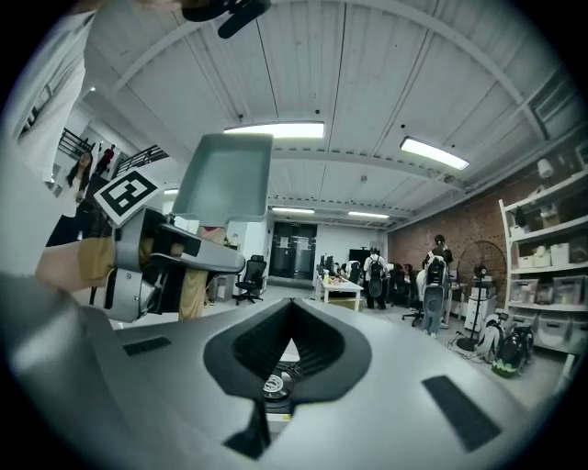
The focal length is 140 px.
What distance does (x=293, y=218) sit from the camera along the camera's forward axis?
441.3cm

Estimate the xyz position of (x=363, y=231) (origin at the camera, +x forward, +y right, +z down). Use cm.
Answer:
(423.4, 220.0, -2.0)

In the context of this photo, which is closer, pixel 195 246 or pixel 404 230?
pixel 195 246

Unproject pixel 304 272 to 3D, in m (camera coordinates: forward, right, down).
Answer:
(4.168, 0.277, 1.228)

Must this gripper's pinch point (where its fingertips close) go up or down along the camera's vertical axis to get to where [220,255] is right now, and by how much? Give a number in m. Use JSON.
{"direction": "up", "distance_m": 0.027}

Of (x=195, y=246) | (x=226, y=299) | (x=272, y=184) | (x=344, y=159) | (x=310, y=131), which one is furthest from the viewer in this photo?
(x=272, y=184)

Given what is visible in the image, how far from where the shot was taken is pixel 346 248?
4.17 m

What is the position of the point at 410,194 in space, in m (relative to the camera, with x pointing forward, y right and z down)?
(2.628, 2.670, -0.894)

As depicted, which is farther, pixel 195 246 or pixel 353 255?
pixel 353 255

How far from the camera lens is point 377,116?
4.002ft

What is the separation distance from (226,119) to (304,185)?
206.5cm

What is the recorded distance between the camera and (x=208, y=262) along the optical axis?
13.0 cm

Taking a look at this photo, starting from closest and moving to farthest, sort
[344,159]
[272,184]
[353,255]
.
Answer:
[344,159] < [272,184] < [353,255]

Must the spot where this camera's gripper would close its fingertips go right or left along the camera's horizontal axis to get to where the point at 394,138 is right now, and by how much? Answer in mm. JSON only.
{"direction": "right", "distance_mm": 1374}

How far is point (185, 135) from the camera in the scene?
5.290 feet

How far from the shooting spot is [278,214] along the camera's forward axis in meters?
4.33

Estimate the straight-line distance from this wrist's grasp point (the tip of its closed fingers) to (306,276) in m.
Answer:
4.25

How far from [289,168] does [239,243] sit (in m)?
1.92

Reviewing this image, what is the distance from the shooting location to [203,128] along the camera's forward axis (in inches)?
61.23

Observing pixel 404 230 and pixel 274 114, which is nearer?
pixel 274 114

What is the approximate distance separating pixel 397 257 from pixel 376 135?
3.78 metres

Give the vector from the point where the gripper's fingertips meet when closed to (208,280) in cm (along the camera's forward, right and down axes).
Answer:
(4.2, -10.0, 0.6)

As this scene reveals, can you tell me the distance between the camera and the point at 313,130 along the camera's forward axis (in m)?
1.25

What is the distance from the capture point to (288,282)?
4.17 metres

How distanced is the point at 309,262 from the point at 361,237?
73.77 inches

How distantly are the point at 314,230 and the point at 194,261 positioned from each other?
14.236ft

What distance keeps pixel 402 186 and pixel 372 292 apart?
2.42 meters
